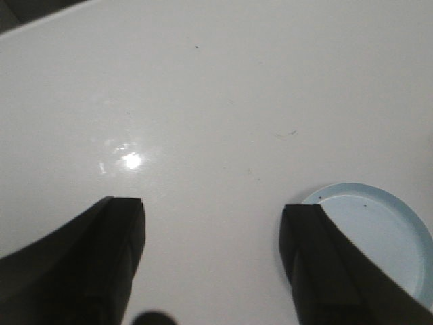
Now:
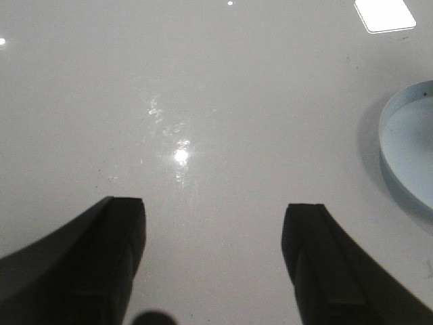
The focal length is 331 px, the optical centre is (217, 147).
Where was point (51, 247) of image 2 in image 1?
on the gripper
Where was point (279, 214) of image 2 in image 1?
out of view
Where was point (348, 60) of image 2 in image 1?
[243, 172]
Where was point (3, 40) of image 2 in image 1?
out of view
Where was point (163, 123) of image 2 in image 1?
hidden
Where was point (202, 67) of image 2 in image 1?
hidden
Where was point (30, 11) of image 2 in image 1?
out of view
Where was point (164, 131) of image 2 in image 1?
hidden
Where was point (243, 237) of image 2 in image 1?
out of view
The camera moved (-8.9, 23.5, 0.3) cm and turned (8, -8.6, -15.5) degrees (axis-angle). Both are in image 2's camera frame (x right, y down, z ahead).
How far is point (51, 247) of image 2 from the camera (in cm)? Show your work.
In image 1: it moves with the camera, so can't triangulate
Estimated depth ≈ 8.0 cm
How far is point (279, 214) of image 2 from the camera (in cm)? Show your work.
In image 1: out of view, so can't triangulate
Estimated depth ≈ 34.3 cm
